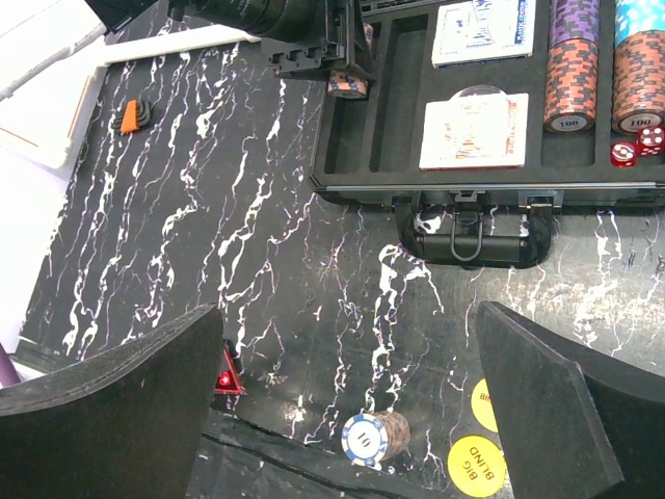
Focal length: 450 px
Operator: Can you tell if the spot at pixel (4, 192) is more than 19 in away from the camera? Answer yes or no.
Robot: yes
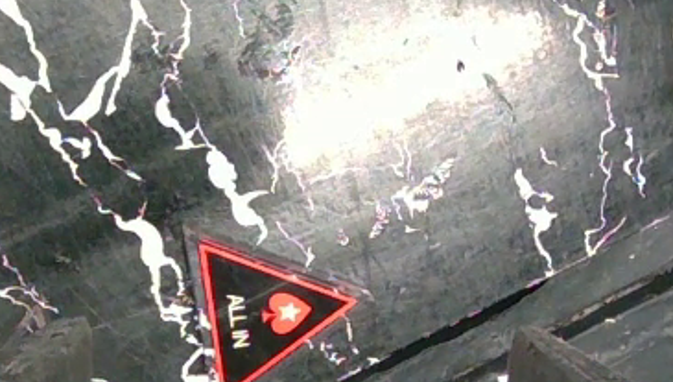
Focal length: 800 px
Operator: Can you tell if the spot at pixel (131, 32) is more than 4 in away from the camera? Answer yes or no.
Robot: yes
